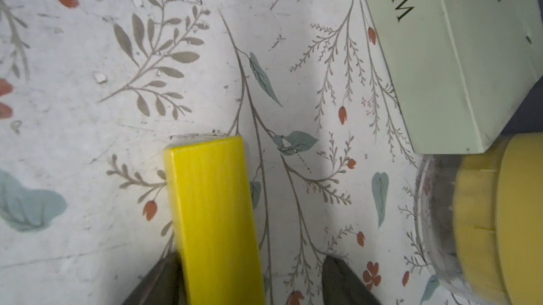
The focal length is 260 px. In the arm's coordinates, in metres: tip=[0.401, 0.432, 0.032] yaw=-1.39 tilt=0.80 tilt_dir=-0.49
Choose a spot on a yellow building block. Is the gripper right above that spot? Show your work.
Yellow building block: pixel (207, 167)
Spot straight below the gripper: (248, 267)
Offset right in the picture ≈ -0.019 m
Offset up in the picture ≈ 0.036 m
Picture right, in the arm's axes = (cos(yaw), sin(yaw)) = (cos(-1.39), sin(-1.39)) = (0.180, -0.984)
Picture up, in the arm's axes = (-sin(yaw), cos(yaw)) = (0.984, 0.180)
Move = offset right * picture right + offset up * picture up = -0.019 * (0.180, -0.984) + 0.036 * (0.984, 0.180) = (0.032, 0.025) m
Target = tip + move = (0.401, 0.432) + (0.032, 0.025) = (0.433, 0.457) m
Distance to move = sqrt(0.032^2 + 0.025^2) = 0.041 m
Lined up (within 0.02 m)? 0.041 >= 0.02, so no
